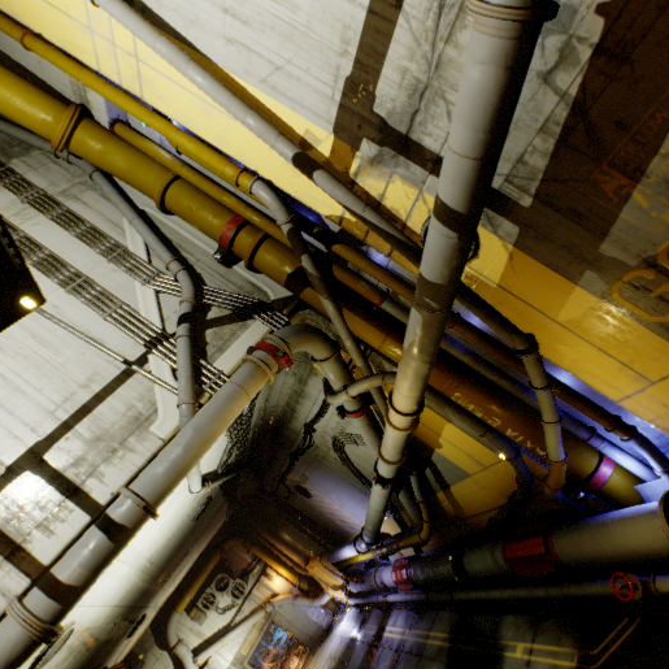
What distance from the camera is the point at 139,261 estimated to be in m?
8.00

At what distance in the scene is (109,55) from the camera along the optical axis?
6804 mm

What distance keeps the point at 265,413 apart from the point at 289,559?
12024 millimetres

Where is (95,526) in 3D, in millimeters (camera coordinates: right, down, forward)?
(-2946, 2373, 5343)

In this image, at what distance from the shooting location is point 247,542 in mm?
21537

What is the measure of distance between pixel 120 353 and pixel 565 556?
8.45m

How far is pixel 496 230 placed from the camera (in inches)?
206

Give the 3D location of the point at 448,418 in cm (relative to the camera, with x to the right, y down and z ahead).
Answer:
(238, 174, 857)

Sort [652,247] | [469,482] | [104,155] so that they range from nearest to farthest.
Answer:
[652,247]
[104,155]
[469,482]

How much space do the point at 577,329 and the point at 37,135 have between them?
1067 cm

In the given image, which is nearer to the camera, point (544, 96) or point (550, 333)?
point (544, 96)

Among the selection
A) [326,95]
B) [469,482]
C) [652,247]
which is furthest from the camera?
[469,482]

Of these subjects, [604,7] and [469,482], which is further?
[469,482]

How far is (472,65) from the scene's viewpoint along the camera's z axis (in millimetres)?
3154

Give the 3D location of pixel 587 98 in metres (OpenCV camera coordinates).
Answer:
(2.44, -2.27, 3.83)

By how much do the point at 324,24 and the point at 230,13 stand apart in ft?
4.59

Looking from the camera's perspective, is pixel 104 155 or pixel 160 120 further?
pixel 104 155

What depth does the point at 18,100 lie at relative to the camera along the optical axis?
23.9 ft

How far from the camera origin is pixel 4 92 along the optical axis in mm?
7194

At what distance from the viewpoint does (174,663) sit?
1914 cm

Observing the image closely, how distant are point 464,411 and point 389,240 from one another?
3.94m

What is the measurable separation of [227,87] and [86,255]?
4.21 meters

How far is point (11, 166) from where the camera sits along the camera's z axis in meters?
8.60
